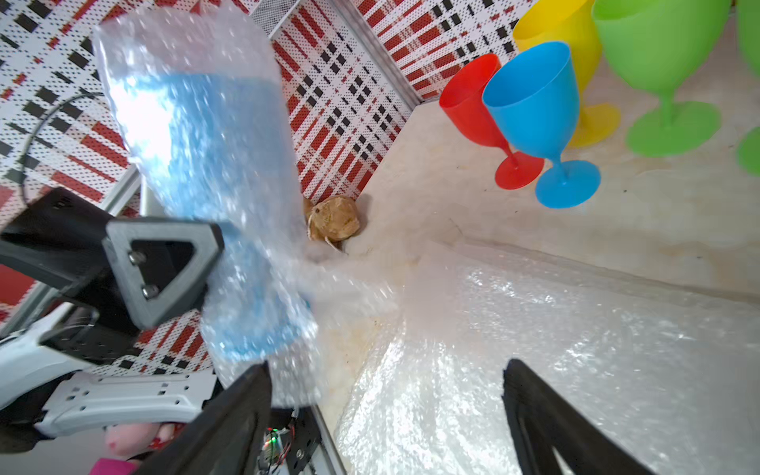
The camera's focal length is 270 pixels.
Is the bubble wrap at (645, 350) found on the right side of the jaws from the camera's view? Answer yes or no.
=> yes
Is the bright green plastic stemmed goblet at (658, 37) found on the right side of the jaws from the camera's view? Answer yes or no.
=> yes
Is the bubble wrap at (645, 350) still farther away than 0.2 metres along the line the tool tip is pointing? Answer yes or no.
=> no
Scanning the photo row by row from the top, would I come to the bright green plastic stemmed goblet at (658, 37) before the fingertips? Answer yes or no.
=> Yes.
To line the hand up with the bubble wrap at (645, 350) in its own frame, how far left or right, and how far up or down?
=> The gripper should go 222 millimetres right and 96 millimetres down.
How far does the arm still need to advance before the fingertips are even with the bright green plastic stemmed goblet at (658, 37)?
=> Looks like 200 millimetres.
